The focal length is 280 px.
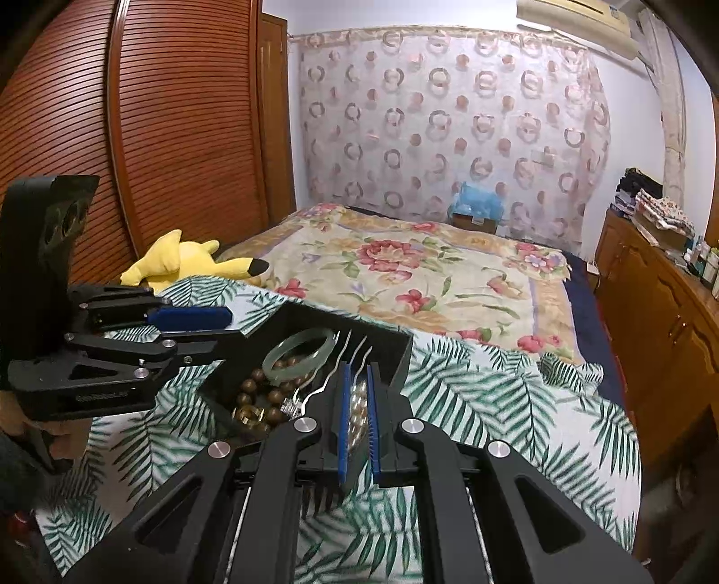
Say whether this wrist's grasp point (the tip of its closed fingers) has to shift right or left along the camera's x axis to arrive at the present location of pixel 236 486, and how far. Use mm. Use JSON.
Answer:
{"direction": "left", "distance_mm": 35}

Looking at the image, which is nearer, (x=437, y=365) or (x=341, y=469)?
(x=341, y=469)

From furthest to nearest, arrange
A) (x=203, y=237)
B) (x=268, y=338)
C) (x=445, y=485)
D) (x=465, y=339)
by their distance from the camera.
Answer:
1. (x=203, y=237)
2. (x=465, y=339)
3. (x=268, y=338)
4. (x=445, y=485)

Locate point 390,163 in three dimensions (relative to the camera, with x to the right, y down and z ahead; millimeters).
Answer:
(236, -1023, 1836)

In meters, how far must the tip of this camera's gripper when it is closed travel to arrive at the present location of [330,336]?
0.113

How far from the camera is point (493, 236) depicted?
1.183 metres

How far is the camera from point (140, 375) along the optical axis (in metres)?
0.090

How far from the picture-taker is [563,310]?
2.508ft

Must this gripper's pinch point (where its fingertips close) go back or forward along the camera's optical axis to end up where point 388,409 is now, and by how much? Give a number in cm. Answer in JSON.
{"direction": "back", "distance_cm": 3.9}

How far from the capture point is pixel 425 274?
0.954m

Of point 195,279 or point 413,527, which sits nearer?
point 413,527

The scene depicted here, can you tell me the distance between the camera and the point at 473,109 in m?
1.384

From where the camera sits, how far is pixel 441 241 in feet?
3.827

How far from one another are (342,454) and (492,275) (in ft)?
3.341

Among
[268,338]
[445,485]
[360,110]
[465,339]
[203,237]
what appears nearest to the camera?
[445,485]

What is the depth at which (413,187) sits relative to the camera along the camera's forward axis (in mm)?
1872

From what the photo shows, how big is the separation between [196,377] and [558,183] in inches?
81.17

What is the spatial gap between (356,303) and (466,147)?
149.5cm

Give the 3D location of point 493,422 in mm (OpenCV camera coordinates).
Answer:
(117, 104, 205)

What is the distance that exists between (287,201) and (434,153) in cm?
127.2

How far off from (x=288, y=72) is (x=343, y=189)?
118.5 centimetres

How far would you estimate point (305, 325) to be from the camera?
0.870 ft

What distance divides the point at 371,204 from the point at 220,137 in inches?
53.59

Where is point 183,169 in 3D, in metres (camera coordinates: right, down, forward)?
(-0.670, -0.512, 0.814)

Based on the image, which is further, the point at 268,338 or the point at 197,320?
the point at 268,338

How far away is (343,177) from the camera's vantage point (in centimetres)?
205.7

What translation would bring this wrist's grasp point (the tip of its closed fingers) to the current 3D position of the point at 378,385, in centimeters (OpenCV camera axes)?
(0.6, -0.5, -2.5)
